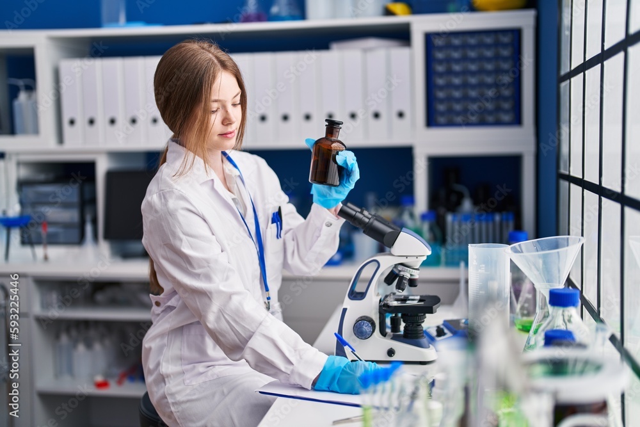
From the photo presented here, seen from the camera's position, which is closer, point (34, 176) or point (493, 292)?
point (493, 292)

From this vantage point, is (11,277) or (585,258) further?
(11,277)

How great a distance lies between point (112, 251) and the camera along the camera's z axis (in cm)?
291

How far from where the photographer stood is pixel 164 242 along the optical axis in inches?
57.6

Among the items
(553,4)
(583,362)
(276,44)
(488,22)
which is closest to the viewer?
(583,362)

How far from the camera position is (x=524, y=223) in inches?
102

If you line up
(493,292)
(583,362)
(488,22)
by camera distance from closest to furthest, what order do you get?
(583,362)
(493,292)
(488,22)

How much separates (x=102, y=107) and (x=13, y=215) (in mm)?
643

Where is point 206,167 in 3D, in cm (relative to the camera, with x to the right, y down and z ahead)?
(-29, -12, 161)

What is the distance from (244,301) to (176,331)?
29 centimetres

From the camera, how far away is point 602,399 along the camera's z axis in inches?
29.6

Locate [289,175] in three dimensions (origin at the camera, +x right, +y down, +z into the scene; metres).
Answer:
(-0.15, -0.18, 3.08)

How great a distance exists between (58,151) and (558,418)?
8.58 feet

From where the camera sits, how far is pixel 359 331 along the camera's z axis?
152 centimetres

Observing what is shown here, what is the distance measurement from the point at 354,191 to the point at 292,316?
29.7 inches

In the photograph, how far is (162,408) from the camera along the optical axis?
60.6 inches

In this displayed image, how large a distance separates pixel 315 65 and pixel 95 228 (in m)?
1.32

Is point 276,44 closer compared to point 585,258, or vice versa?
point 585,258

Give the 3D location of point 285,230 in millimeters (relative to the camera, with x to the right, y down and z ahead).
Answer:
(-104, 50, 1904)

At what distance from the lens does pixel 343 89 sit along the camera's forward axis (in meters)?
2.65

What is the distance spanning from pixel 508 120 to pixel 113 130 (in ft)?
5.54

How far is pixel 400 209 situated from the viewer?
9.37ft

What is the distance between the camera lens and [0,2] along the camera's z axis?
3244 mm
